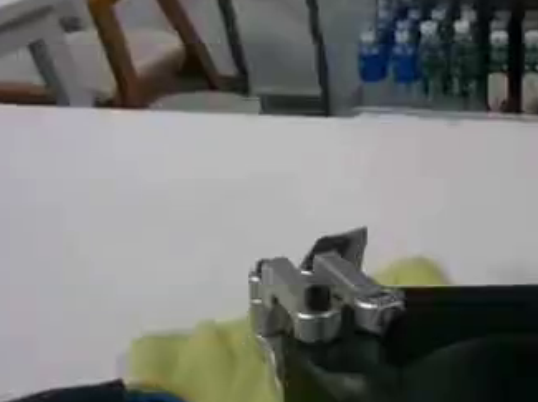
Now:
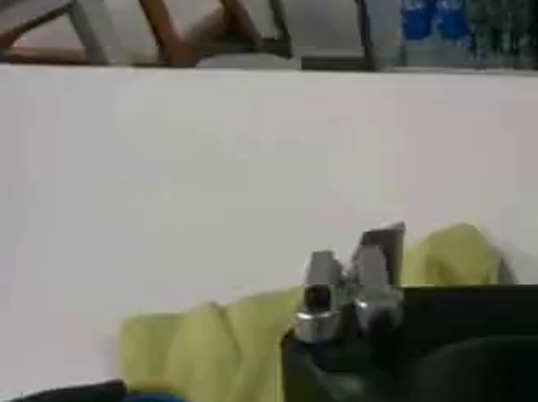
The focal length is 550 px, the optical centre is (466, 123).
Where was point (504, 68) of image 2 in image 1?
[455, 110]
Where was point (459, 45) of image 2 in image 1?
[412, 87]
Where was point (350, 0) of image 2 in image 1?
[308, 40]
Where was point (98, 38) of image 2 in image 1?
[61, 77]
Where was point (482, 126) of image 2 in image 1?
[416, 163]
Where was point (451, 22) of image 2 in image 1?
[405, 66]
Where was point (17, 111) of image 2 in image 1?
[3, 146]
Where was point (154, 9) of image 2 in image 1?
[115, 47]
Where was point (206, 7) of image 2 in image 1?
[166, 45]
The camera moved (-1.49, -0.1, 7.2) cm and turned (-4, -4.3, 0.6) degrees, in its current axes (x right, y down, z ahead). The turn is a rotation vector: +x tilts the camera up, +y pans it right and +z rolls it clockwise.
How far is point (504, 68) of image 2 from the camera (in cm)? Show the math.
In image 1: (455, 110)
Lens distortion: small
Corrected for the turn = (455, 110) rotated by (4, 4.3, -0.6) degrees = (496, 71)
Shift in x = 496 - 504 = -8 px, too small to triangulate
Depth ≈ 118.1 cm
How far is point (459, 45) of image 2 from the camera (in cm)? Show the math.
In image 1: (412, 87)
Lens distortion: small
Corrected for the turn = (412, 87) rotated by (4, 4.3, -0.6) degrees = (453, 49)
Shift in x = 453 - 459 = -6 px, too small to triangulate
Depth ≈ 117.0 cm
